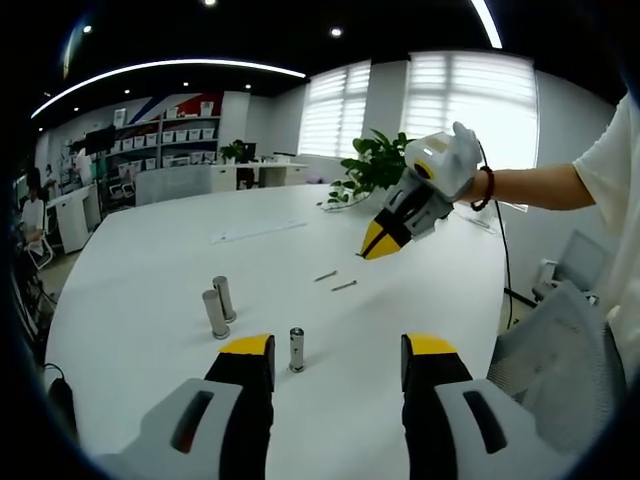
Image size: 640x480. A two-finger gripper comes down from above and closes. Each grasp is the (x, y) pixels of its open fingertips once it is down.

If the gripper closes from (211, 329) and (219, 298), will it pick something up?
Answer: No

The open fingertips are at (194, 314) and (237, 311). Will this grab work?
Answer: Yes

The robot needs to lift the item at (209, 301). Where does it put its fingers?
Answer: [[197, 307], [232, 320]]

